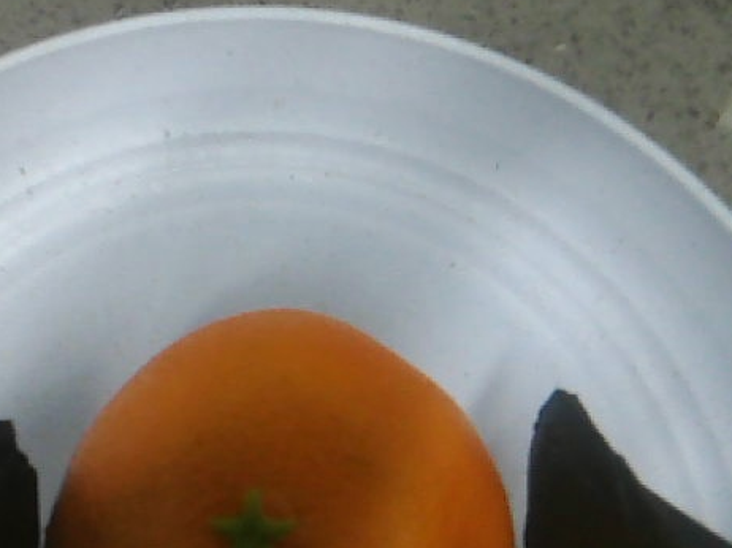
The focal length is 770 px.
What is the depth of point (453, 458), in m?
0.112
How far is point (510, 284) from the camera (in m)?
0.168
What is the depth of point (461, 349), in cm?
16.5
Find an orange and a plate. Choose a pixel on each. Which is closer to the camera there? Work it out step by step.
Orange: pixel (276, 525), depth ~ 10.1 cm
Plate: pixel (316, 192), depth ~ 17.3 cm
Depths: 10.1 < 17.3
Answer: orange
